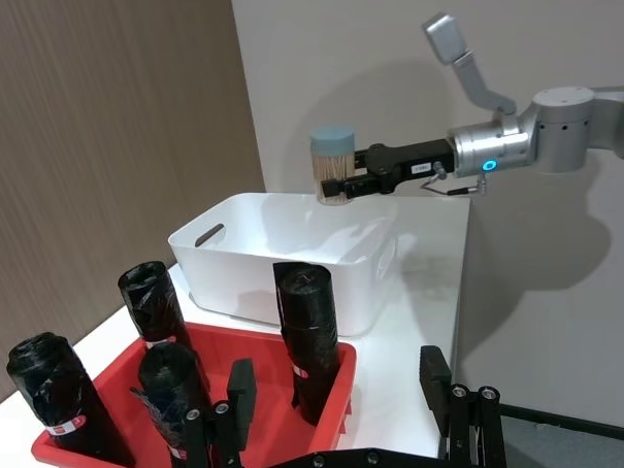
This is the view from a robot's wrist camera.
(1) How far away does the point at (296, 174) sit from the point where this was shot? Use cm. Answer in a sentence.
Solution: Looking through the camera, the point at (296, 174) is about 98.9 cm away.
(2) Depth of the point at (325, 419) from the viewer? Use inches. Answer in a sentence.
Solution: Along the camera's viewing axis, the point at (325, 419) is 12.9 in out.
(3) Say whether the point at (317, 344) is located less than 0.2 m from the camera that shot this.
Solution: nope
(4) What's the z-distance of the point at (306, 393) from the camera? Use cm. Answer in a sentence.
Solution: Relative to the camera, the point at (306, 393) sits at a depth of 37.8 cm.
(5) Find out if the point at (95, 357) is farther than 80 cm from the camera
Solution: nope
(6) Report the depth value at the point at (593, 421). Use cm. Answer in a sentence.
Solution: The camera sees the point at (593, 421) at a depth of 104.7 cm.
